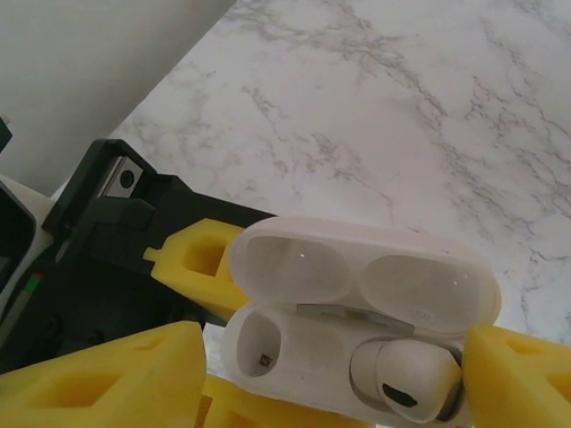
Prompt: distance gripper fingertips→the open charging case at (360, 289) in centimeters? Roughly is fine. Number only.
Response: 1

